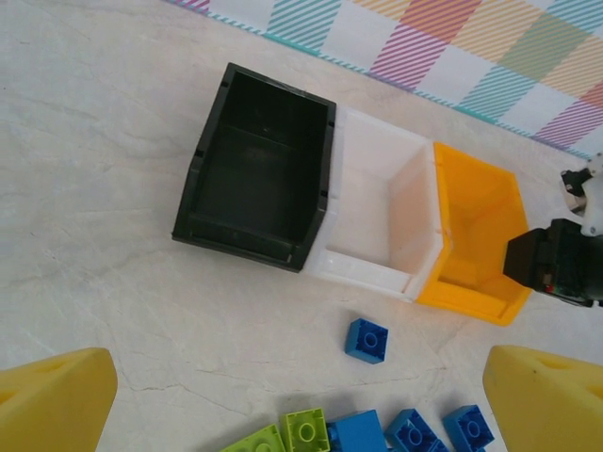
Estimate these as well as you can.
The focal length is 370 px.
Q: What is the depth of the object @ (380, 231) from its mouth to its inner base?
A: 8cm
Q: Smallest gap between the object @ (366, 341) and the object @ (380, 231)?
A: 3cm
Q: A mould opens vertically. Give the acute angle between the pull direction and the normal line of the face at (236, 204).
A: 2°
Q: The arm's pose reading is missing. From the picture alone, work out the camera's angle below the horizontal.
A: 55°
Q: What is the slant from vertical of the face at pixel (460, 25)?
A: 2°
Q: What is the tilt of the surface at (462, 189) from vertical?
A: 1°
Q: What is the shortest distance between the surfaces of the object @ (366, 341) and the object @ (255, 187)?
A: 7cm
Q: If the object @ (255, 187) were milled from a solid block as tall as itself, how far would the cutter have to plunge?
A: 7cm
